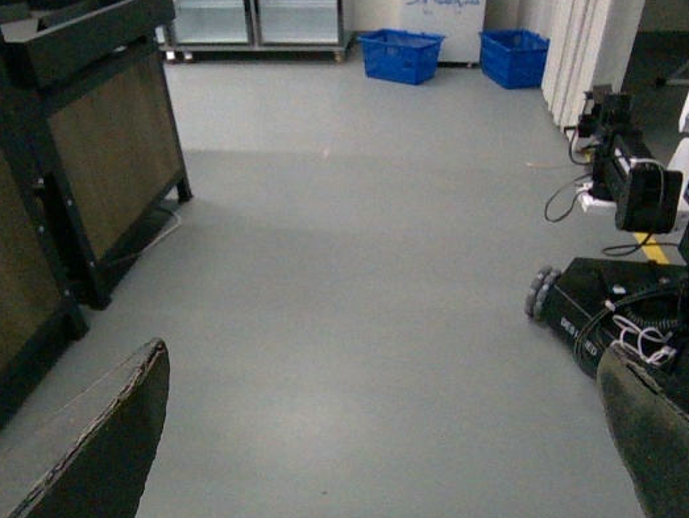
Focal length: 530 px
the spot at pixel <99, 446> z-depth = 3.0 inches
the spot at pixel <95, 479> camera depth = 3.0 inches
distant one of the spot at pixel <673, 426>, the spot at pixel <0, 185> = the spot at pixel <0, 185>
